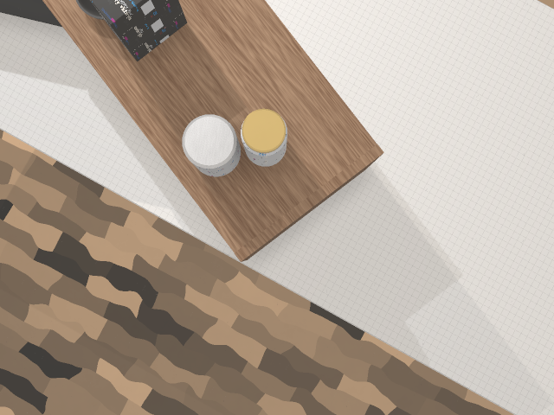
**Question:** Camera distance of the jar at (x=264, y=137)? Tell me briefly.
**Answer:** I'd estimate 0.91 m.

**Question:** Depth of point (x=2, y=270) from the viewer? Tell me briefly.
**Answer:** Depth: 2.15 m.

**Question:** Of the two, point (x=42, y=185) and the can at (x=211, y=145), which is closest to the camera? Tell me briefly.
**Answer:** Looks like the can at (x=211, y=145).

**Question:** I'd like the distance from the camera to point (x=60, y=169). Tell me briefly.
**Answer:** I'd estimate 2.17 m.

